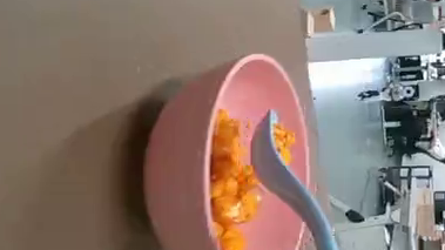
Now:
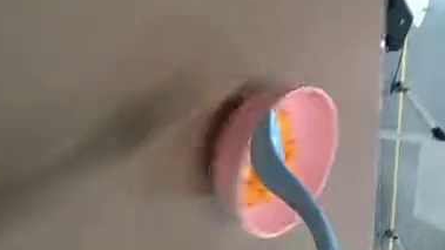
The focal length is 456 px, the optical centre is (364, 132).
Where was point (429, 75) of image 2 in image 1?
[324, 166]
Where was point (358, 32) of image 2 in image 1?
[285, 45]
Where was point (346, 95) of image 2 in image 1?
hidden
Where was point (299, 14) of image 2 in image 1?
out of view
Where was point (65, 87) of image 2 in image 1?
out of view
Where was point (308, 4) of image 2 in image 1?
out of view
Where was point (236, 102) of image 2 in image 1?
[163, 100]
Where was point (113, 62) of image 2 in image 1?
out of view
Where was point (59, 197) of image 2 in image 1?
out of view
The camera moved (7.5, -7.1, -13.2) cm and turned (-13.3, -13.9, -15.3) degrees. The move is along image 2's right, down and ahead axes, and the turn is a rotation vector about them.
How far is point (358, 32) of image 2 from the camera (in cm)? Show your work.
Same point in image 1: (285, 45)
Lens distortion: small
With the camera's turn undone = (285, 45) rotated by (13.3, 13.9, 15.3) degrees = (436, -75)
Parallax in y = -75 - 32 = -107 px
Pixels from centre = -75 - 132 = -207 px
Depth = (focal length · move down - pixels from centre · move ahead) / parallax = (456 · (-7.1) - (-207) · (-13.2)) / (-107) = (-3237.6 - 2732.4) / (-107) = -5970 / (-107) = 55.8 cm
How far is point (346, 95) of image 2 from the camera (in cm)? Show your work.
Same point in image 1: hidden, so can't triangulate
Depth ≈ 57.9 cm
